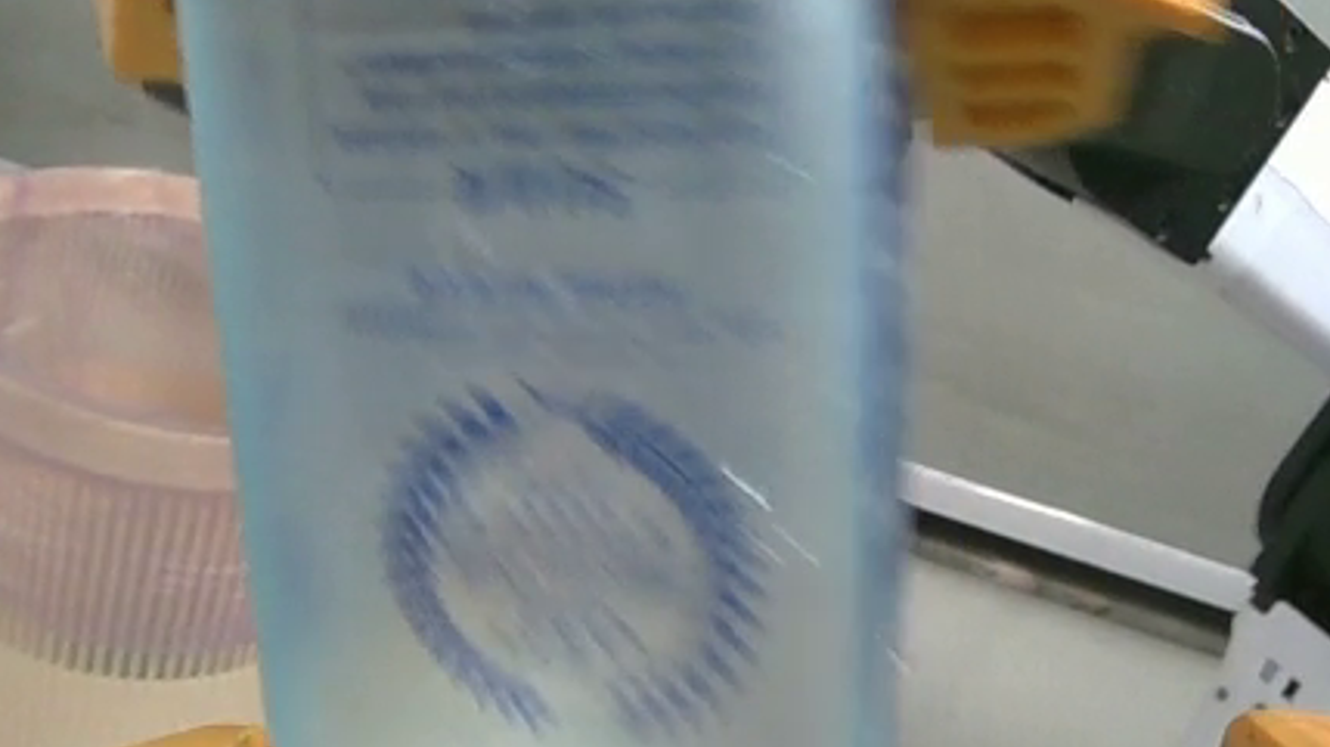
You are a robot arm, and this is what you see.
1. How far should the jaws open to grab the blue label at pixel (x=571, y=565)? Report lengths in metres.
The width across the blue label at pixel (x=571, y=565) works out to 0.027 metres.
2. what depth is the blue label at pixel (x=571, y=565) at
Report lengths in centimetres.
From where the picture was taken, the blue label at pixel (x=571, y=565) is about 8.9 centimetres away.
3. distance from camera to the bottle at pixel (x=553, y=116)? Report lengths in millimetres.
The depth of the bottle at pixel (x=553, y=116) is 80 millimetres.
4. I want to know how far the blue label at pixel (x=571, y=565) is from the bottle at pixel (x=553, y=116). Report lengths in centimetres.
The actual distance between the blue label at pixel (x=571, y=565) and the bottle at pixel (x=553, y=116) is close to 3.2 centimetres.
